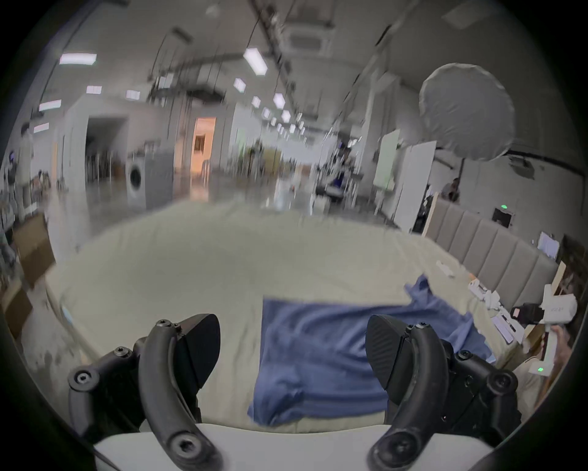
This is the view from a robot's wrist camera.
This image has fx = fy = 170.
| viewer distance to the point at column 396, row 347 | 6.4 cm |
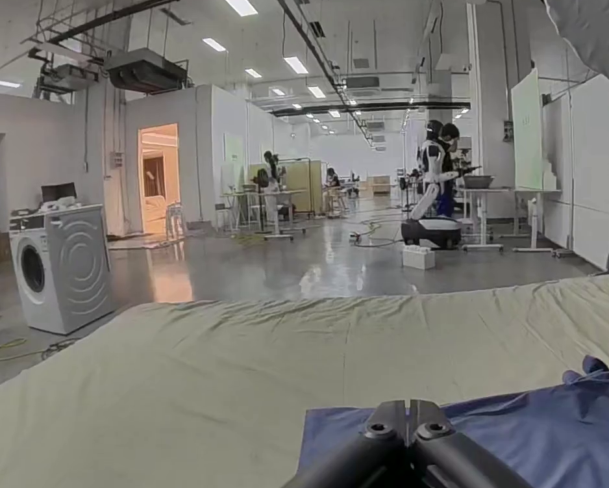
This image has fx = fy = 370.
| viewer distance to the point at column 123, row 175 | 749.3 cm |
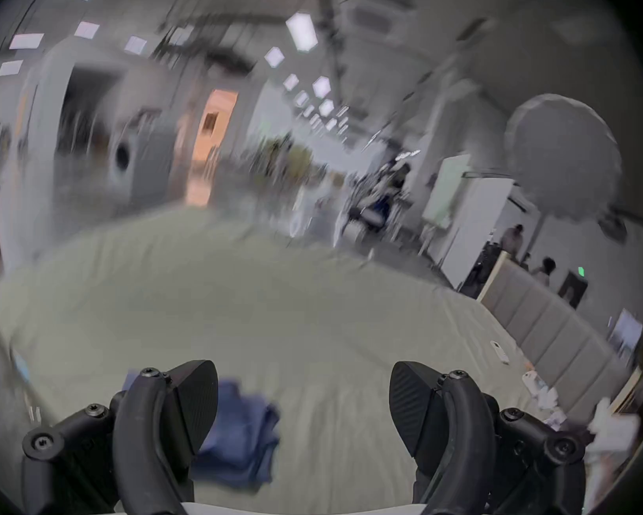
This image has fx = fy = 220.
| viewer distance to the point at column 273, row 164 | 583.0 cm |
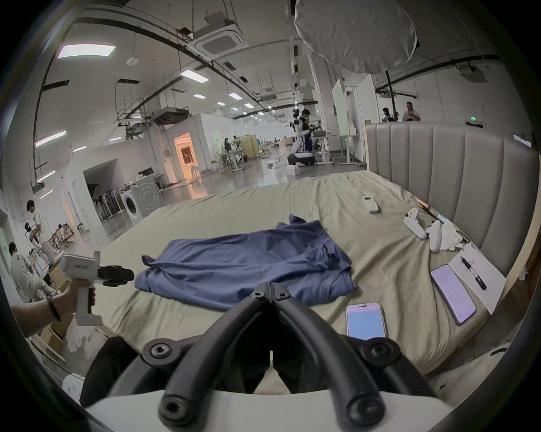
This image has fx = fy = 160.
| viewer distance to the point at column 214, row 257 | 48.9 cm |
